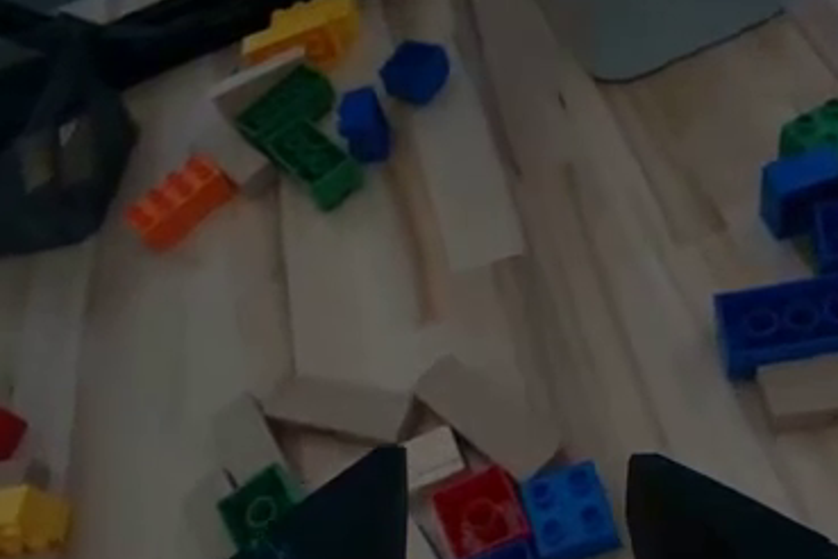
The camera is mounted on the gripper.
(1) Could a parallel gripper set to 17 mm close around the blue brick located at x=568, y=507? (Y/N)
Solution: N
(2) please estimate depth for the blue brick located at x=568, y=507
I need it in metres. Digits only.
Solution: 0.289
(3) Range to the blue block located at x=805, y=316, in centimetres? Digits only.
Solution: 30.3
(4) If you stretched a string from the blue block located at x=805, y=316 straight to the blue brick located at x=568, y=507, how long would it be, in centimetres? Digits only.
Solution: 12.5
